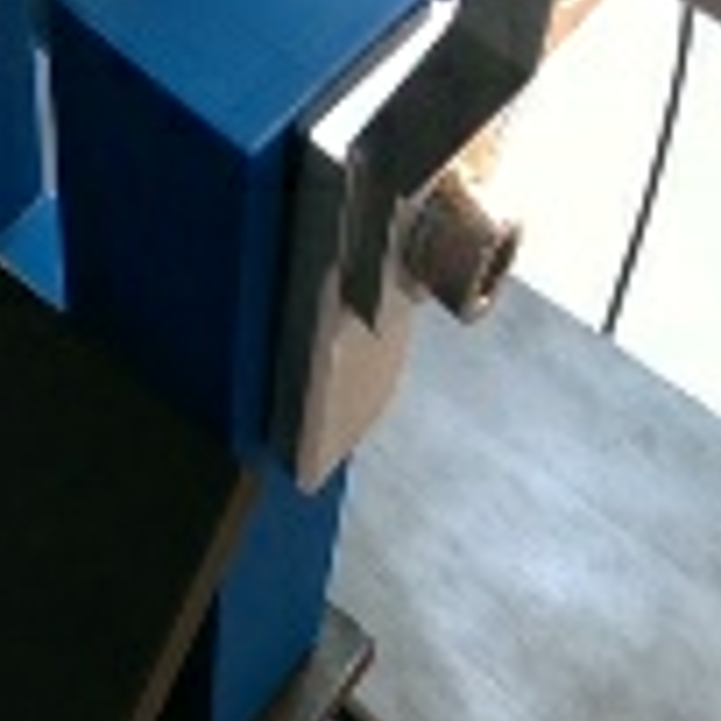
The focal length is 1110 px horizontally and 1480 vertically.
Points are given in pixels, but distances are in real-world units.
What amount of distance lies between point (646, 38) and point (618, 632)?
0.283 m

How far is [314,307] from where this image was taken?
120 mm

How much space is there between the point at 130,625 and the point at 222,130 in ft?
0.150

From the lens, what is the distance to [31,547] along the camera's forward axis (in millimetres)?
133

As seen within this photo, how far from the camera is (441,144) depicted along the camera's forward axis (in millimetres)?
111

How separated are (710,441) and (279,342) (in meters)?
0.365

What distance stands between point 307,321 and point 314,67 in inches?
0.78

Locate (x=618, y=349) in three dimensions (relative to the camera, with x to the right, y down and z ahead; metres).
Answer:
(0.104, -0.002, 0.488)

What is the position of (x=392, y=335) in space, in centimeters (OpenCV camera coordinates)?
(0.3, -0.2, 13.7)

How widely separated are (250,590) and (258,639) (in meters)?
0.013

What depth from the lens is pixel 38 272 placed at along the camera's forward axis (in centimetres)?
18.7

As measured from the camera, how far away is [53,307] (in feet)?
0.453

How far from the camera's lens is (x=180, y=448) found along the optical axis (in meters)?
0.130

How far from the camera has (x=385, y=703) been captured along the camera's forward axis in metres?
0.358

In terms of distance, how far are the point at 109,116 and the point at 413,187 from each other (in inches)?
1.35

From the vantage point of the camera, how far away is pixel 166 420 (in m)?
0.131

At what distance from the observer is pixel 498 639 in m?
0.383

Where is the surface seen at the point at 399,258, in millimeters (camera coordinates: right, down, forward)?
(4, -7, 115)

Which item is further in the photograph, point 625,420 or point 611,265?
point 611,265
